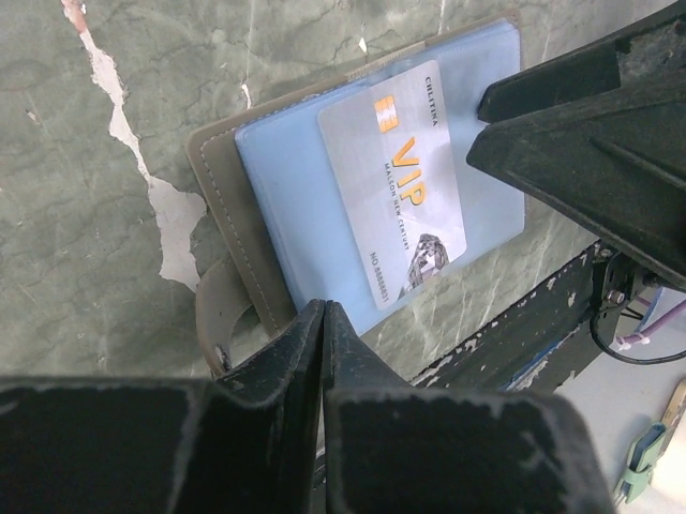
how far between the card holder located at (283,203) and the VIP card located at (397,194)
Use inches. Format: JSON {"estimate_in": 1.9}
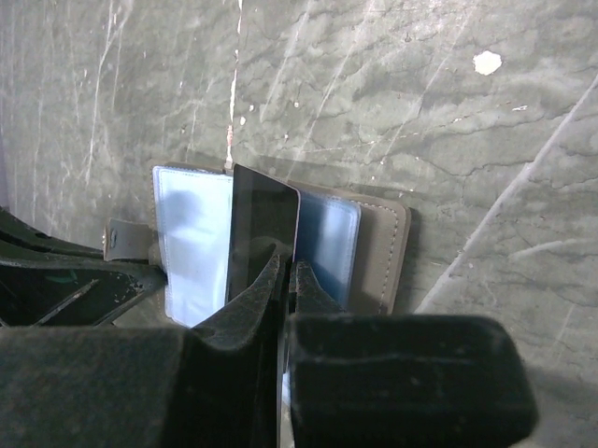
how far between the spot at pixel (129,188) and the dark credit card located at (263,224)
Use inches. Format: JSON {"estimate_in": 6.1}
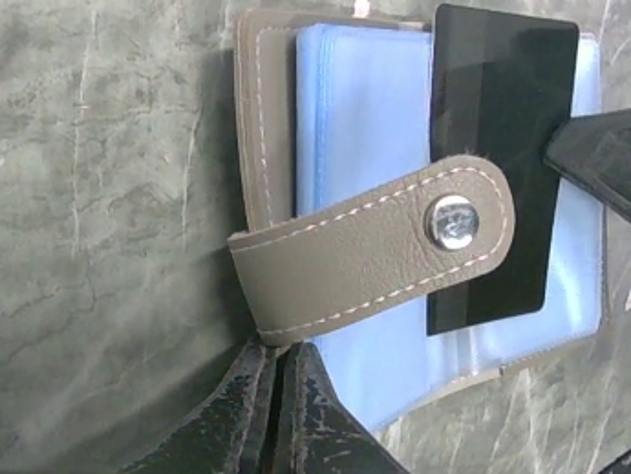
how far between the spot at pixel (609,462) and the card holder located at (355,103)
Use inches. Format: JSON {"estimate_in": 9.3}
